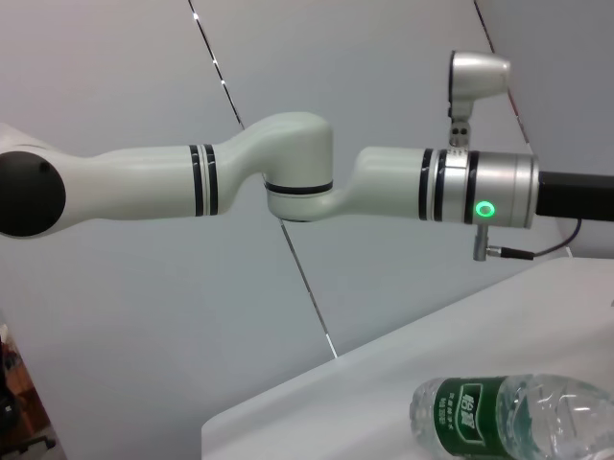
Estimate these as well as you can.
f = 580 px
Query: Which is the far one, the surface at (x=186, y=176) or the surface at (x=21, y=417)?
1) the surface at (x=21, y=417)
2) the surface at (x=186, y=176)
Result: 1
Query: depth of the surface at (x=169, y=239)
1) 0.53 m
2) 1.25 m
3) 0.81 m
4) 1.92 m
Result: 3
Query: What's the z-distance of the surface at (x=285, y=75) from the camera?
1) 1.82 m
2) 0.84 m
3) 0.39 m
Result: 2
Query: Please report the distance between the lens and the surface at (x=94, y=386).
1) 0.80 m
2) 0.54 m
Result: 1
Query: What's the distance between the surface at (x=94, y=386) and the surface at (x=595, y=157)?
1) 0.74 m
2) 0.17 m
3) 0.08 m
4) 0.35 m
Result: 1
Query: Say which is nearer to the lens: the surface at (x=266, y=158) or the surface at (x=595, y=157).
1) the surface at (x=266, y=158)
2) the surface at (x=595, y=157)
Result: 1
